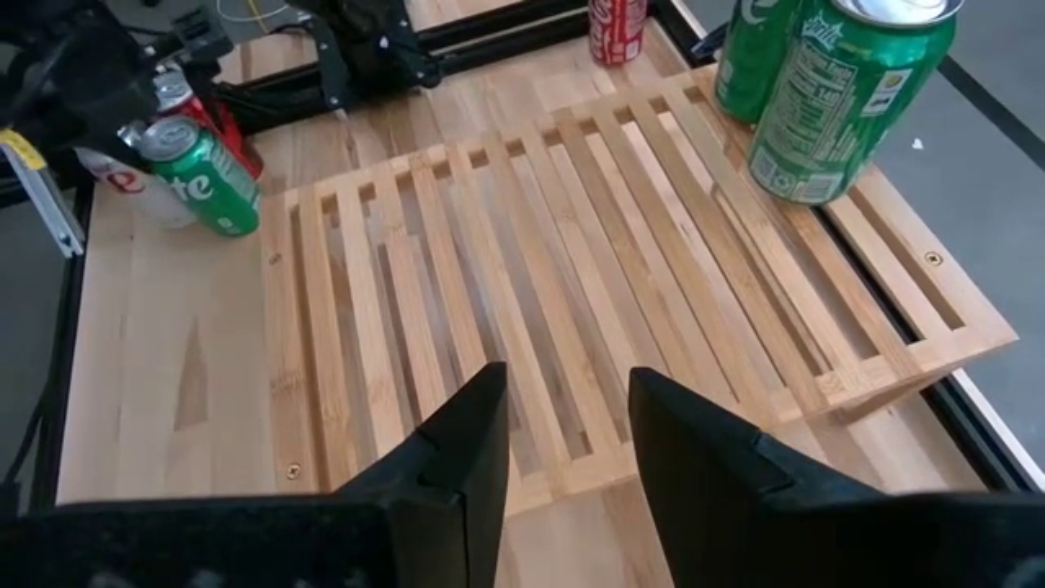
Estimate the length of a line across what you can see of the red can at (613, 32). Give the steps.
Physical span ≈ 6.0 cm
Edges: (590, 32), (642, 32)
Apparent span = 642 − 590 = 52 px
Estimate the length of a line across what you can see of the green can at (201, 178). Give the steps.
Physical span ≈ 6.3 cm
Edges: (182, 197), (229, 153)
Apparent span = √((229 − 182)² + (197 − 153)²) = 64 px
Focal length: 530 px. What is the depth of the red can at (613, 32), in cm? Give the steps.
Depth = focal length × physical span / apparent span = 530 × 6.0 / 52 = 61.2 cm
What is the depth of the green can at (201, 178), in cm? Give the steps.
Depth = focal length × physical span / apparent span = 530 × 6.3 / 64 = 52.2 cm
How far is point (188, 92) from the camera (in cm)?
48.9
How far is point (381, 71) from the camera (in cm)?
63.2
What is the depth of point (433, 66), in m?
0.650
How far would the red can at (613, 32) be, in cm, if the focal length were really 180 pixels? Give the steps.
Depth = focal length × physical span / apparent span = 180 × 6.0 / 52 = 20.8 cm
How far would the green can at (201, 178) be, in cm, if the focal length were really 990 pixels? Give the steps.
Depth = focal length × physical span / apparent span = 990 × 6.3 / 64 = 97.5 cm
